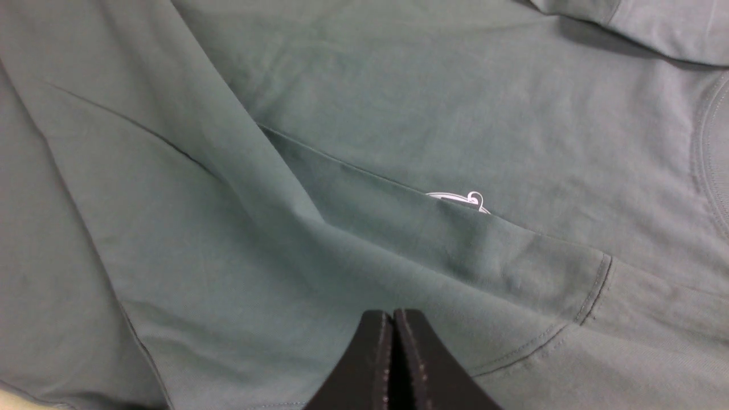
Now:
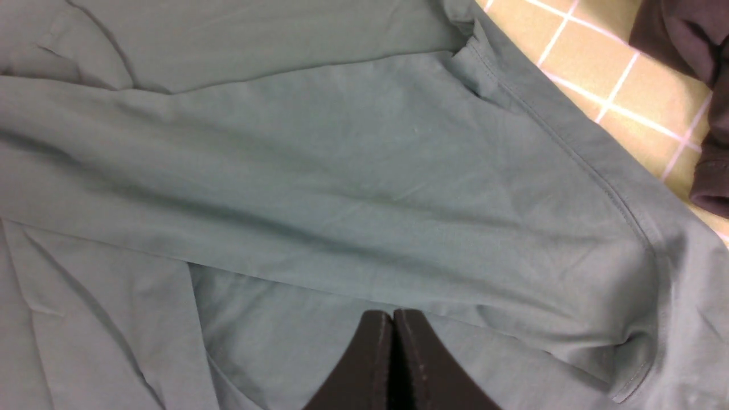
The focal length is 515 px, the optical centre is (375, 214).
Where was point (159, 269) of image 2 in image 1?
[191, 77]
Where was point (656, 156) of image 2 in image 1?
out of view
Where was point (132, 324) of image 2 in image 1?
[166, 129]
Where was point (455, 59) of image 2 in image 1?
out of view
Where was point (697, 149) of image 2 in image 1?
out of view
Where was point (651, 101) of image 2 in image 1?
out of view
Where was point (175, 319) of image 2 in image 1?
[214, 111]
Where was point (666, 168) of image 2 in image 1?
out of view
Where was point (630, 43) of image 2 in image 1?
out of view
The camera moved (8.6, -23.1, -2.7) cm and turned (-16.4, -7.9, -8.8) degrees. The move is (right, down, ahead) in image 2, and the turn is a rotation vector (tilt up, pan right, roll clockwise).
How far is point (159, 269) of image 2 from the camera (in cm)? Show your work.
Match in image 1: (191, 77)
Lens distortion: small
Corrected for the turn = (191, 77) rotated by (16.4, 7.9, 8.8) degrees = (286, -115)
Shift in y = -115 − 269 = -384 px
Pixels from centre = -115 − 214 = -329 px
Depth = (focal length × move down − pixels from centre × move ahead) / shift = (515 × (-23.1) − (-329) × (-2.7)) / (-384) = (-11896.5 − 888.3) / (-384) = -12784.8 / (-384) = 33.3 cm
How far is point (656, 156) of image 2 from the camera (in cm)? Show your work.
Match in image 1: out of view, so can't triangulate
Depth by eye ≈ 30.0 cm
